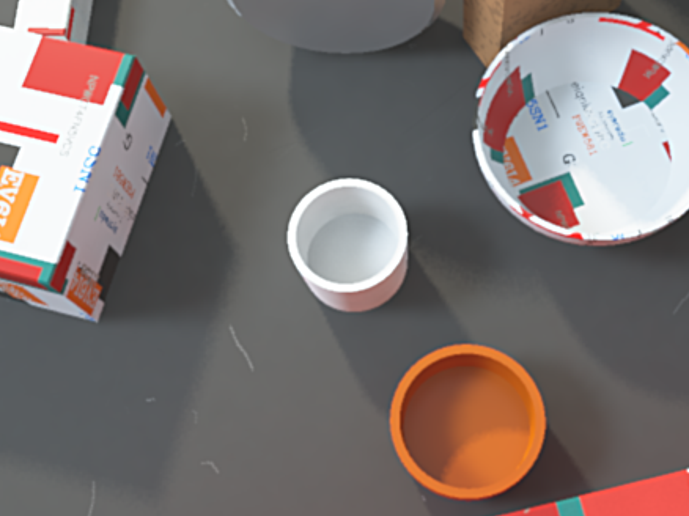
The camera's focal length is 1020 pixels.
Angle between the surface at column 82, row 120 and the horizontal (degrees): 0 deg
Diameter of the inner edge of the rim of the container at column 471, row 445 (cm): 4.7 cm
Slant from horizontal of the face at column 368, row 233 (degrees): 0 deg
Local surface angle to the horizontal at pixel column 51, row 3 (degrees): 0 deg
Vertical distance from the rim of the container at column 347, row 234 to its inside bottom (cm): 2.6 cm
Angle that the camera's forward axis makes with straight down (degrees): 19 deg
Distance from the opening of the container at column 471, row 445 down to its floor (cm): 1.8 cm
